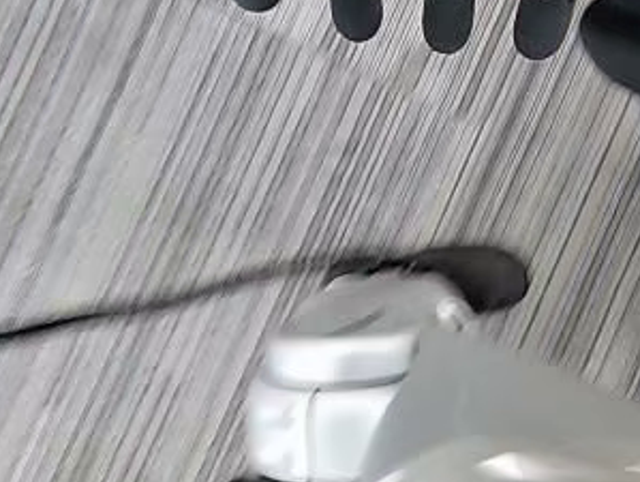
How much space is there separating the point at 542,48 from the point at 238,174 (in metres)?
0.466

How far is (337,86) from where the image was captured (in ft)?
1.971

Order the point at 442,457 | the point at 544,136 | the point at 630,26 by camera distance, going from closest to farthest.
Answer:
the point at 630,26 → the point at 442,457 → the point at 544,136

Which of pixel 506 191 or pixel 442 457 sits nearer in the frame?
pixel 442 457

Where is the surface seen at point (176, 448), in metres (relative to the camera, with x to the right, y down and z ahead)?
(-0.123, 0.180, 0.622)

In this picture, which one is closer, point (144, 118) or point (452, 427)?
point (452, 427)

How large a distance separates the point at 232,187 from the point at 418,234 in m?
0.172

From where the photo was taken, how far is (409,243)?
1.969 feet

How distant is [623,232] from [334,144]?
0.898ft

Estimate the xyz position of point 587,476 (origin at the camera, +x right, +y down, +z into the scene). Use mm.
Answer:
(59, 52, 146)

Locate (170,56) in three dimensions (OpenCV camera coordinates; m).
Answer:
(-0.133, -0.166, 0.612)

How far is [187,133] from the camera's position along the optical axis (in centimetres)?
61.3

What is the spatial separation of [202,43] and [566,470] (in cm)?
53.8

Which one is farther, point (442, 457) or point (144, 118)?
point (144, 118)

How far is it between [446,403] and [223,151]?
435 millimetres

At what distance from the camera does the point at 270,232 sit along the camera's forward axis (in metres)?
0.610

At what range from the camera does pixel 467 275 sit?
1.934ft

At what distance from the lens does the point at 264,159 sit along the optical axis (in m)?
0.609

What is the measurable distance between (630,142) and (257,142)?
1.108 ft

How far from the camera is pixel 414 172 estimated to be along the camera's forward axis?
0.597 metres

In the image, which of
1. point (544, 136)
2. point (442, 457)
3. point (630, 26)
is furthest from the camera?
point (544, 136)

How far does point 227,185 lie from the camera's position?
61.2 cm

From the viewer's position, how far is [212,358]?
24.32 inches
